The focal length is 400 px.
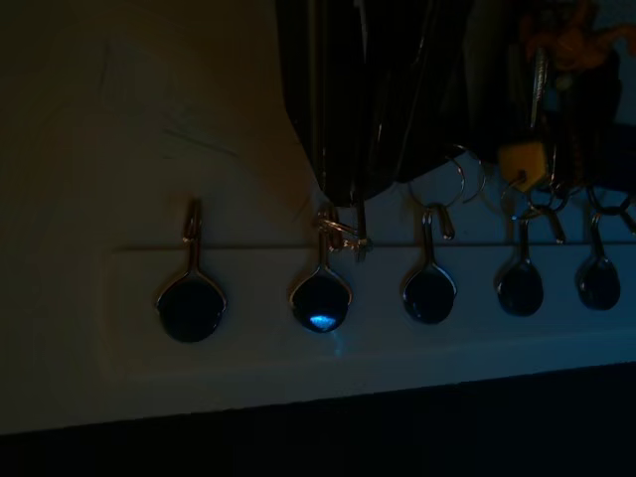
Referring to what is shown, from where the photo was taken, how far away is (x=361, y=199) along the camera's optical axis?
0.323 feet

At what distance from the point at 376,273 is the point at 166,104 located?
9.5cm

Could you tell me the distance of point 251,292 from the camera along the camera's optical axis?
0.14m

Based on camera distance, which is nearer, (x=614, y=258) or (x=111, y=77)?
(x=111, y=77)

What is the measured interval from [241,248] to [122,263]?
39 millimetres

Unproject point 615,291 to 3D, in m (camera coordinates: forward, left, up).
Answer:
(0.178, -0.135, -0.021)

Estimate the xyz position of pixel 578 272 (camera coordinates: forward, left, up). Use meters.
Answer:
(0.174, -0.116, -0.012)

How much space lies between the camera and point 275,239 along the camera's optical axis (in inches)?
5.50

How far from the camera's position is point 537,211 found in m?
0.14

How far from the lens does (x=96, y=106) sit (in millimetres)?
129

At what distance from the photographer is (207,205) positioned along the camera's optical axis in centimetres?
13.5

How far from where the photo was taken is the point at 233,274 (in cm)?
13.7

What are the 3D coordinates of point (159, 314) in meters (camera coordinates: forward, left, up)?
(0.132, 0.054, -0.023)

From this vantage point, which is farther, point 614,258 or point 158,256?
point 614,258

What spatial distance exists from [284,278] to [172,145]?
6.0cm

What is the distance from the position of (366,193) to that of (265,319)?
6.6cm

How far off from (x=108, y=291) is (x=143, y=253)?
0.054 feet

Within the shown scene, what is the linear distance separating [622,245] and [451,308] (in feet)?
0.31

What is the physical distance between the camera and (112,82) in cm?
13.0

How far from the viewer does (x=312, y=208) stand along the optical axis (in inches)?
5.57

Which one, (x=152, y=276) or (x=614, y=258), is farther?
(x=614, y=258)
